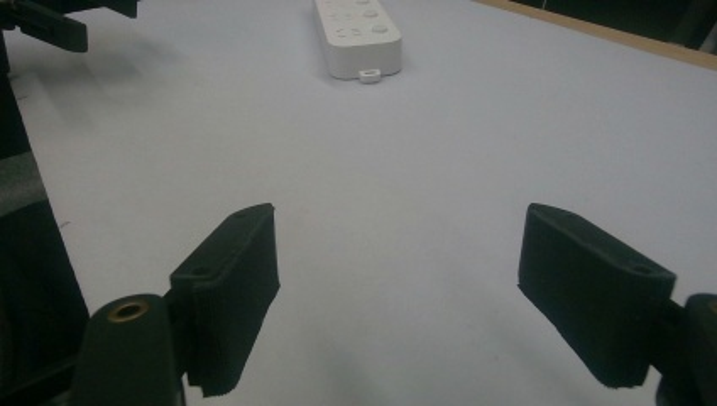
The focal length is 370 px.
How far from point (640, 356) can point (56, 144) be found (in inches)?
13.59

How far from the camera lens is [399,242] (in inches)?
7.84

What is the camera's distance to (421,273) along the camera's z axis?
7.31 inches

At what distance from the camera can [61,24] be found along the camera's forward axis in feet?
0.94

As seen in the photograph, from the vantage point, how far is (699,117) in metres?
0.28

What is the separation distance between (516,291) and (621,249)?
11.0 centimetres

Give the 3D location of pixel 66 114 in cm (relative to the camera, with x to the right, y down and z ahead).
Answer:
(-23.7, -7.2, 29.7)

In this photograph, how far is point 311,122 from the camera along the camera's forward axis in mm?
285

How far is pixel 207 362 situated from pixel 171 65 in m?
0.37

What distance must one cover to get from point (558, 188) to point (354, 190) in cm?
12.8

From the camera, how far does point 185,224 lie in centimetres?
21.0

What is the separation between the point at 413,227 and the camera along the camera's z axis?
0.21m

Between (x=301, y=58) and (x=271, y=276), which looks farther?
(x=301, y=58)

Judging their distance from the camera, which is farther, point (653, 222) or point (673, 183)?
point (673, 183)

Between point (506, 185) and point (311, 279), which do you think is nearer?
point (311, 279)

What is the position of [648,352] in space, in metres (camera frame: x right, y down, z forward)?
(0.055, 0.029, 0.069)

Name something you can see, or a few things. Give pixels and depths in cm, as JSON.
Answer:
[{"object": "power strip", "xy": [355, 32], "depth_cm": 33.2}]

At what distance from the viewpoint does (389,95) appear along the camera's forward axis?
31.3cm
